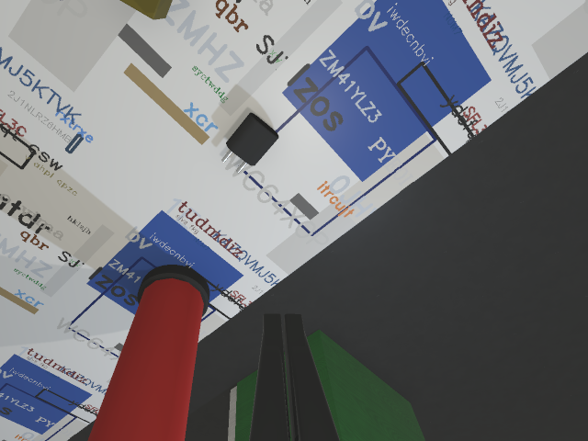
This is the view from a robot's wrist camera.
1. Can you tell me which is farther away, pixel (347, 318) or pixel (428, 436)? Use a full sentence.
Out of pixel (347, 318) and pixel (428, 436), the one further from the camera is pixel (428, 436).
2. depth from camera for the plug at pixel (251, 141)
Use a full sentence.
Along the camera's viewing axis, the plug at pixel (251, 141) is 0.36 m out.
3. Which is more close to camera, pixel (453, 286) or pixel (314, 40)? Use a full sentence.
Between pixel (453, 286) and pixel (314, 40), the one closer to the camera is pixel (314, 40).
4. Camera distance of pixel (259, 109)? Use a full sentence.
Pixel (259, 109) is at a depth of 0.37 m.
